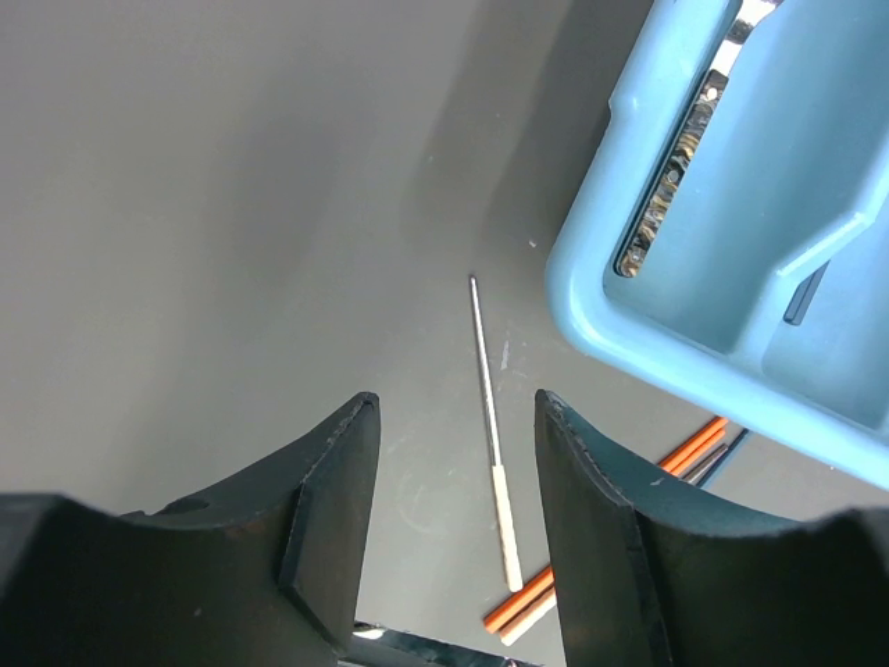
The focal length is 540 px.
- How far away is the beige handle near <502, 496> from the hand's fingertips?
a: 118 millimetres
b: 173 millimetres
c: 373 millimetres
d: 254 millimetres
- b
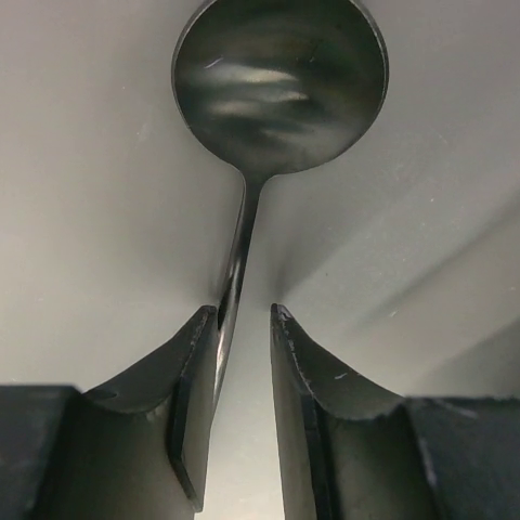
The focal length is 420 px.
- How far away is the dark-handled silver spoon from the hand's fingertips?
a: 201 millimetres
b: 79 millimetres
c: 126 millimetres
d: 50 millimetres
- b
